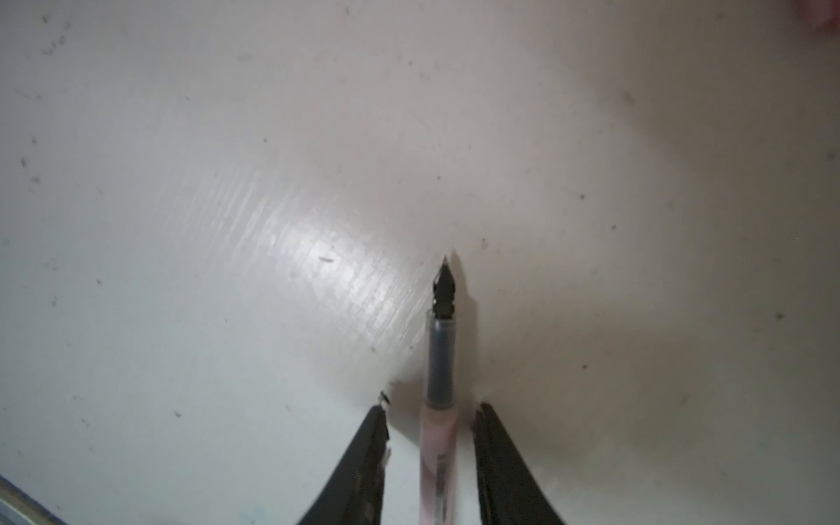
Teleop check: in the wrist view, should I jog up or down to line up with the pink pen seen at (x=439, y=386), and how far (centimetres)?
Up 1.5 cm.

